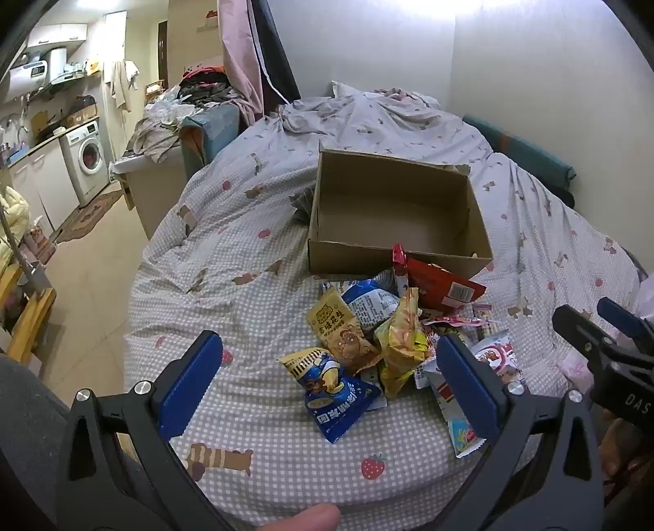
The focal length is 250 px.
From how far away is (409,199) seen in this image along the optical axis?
0.481m

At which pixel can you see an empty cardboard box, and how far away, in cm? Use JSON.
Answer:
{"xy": [392, 212], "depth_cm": 47.4}

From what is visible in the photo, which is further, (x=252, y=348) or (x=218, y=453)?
(x=252, y=348)

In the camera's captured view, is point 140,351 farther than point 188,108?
No

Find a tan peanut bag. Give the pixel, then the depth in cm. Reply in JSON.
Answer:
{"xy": [339, 331], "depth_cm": 27.7}

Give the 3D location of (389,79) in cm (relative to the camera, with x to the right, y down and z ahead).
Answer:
(43.3, -129.2, 140.3)

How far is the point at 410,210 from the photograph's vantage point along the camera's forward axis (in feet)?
1.574

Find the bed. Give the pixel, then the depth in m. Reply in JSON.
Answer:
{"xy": [245, 253], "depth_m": 0.415}

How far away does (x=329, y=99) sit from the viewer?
1.254 m

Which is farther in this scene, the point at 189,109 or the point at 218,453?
the point at 189,109

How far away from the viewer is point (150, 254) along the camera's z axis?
0.390 m

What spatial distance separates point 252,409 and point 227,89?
3.622 feet

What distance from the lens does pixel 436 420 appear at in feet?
0.709

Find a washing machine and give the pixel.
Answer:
(88, 157)

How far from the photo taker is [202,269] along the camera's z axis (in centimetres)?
38.4

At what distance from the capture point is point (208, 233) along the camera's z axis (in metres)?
0.459

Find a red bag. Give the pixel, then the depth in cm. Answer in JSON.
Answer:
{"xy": [442, 286], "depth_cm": 29.2}

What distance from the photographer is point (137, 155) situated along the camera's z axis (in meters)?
0.641

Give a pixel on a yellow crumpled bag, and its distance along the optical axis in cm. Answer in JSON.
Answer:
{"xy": [403, 339], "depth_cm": 21.3}

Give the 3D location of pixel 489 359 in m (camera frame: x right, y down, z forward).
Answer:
(0.167, 0.101, 0.208)

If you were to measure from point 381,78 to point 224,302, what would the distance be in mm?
1794

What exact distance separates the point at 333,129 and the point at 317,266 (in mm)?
921

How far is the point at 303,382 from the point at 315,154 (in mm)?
684
